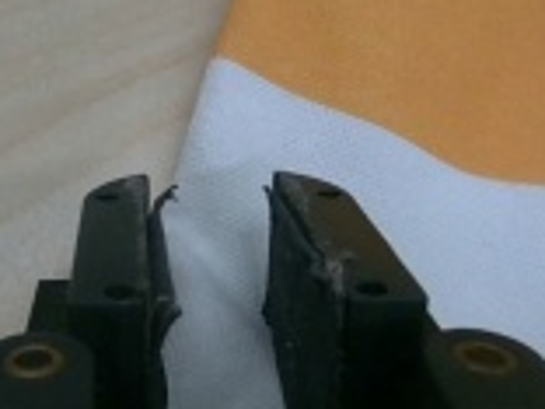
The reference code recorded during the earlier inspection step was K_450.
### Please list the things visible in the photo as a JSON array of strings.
["left black gripper jaw", "right black gripper jaw", "white and orange sheet-like item", "pale wood-grained surface"]

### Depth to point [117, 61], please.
14.6 centimeters

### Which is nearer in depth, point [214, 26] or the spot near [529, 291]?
The spot near [529, 291]

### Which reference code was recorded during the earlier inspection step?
The recorded reference code was K_450.

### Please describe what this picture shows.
The picture shows the two black jaws of an open gripper, with worn inner edges, above a white and orange sheet-like item lying on a pale, wood-grained surface.

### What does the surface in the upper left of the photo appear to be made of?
It appears to be made of light-coloured wood or a wood-like material.

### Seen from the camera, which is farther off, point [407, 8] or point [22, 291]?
Point [407, 8]

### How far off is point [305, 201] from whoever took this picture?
9.7 centimeters

